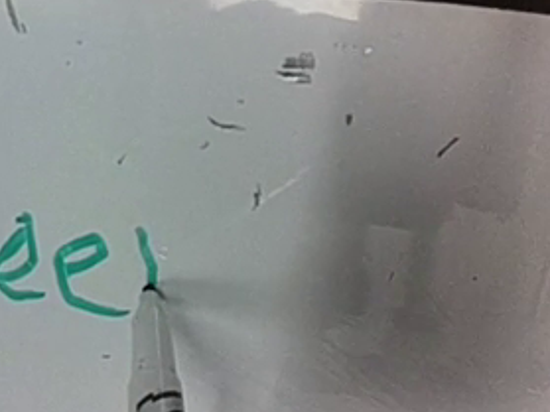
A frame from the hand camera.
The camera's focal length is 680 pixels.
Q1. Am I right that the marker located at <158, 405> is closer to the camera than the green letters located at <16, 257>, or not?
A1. yes

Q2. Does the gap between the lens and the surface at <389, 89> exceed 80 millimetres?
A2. yes

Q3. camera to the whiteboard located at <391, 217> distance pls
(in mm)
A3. Estimated at 128 millimetres.

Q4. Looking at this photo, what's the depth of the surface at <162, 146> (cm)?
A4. Estimated at 13.2 centimetres.

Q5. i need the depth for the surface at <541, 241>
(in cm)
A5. Estimated at 12.3 centimetres.

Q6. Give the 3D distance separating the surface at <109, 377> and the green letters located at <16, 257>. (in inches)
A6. approx 1.5 inches

